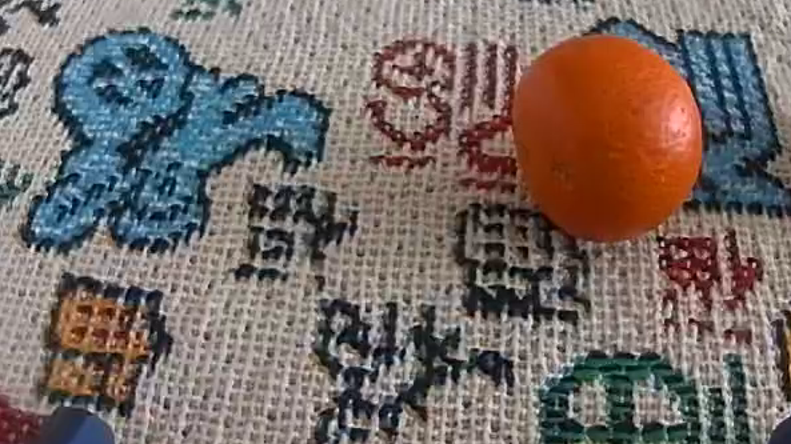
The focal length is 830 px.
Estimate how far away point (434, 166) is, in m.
0.148
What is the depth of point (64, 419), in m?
0.102
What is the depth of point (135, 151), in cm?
15.1
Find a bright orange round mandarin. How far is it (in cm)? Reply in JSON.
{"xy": [604, 123], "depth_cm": 11.8}
